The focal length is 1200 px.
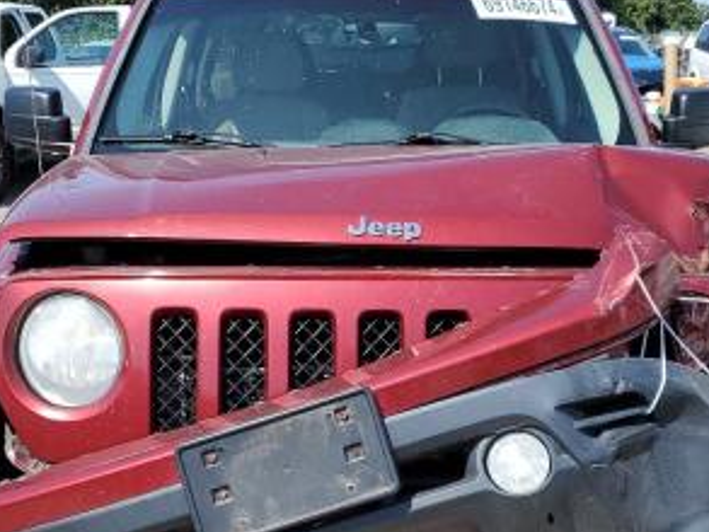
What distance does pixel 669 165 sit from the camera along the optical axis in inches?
109

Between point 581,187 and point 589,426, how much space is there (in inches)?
25.5

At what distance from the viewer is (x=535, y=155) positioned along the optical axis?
275 centimetres

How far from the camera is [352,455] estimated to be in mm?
2056

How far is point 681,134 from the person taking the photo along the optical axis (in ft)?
13.0

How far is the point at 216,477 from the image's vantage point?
6.84 ft

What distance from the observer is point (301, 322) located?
2366mm

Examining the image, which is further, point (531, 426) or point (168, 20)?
point (168, 20)

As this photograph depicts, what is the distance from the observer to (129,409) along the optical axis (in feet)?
7.71

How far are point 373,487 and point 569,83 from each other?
2014mm

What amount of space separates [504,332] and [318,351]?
42cm

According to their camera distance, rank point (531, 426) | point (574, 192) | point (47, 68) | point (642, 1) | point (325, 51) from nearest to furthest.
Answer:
point (531, 426)
point (574, 192)
point (325, 51)
point (47, 68)
point (642, 1)

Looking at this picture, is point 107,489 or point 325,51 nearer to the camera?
point 107,489

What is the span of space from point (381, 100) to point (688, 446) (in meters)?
1.68

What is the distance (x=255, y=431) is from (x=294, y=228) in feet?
1.56

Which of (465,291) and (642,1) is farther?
(642,1)

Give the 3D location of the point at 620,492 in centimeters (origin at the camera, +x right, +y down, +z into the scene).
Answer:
(48, 41, 212)

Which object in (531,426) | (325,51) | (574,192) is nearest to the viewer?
(531,426)

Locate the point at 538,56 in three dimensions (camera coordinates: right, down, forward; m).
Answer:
(0.57, -0.65, 3.75)

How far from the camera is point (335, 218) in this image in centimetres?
241

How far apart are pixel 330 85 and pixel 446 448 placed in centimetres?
176

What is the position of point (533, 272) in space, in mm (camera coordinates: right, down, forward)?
(355, 12, 2365)

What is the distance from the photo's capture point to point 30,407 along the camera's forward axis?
2.38m
